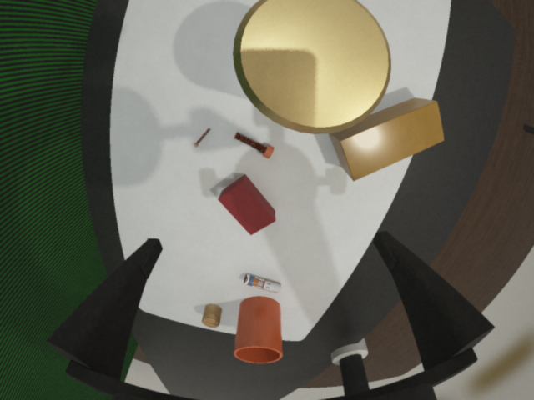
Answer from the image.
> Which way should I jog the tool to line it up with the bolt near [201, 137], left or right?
Left.
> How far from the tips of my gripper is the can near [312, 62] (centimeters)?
8.3 centimeters.
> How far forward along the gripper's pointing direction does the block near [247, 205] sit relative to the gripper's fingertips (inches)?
4.2 inches.
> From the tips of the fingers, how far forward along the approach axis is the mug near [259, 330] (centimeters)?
6.4 centimeters.
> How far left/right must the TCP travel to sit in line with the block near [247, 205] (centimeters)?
Left 1.8 centimeters.
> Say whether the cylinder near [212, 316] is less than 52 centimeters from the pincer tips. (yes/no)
Yes.
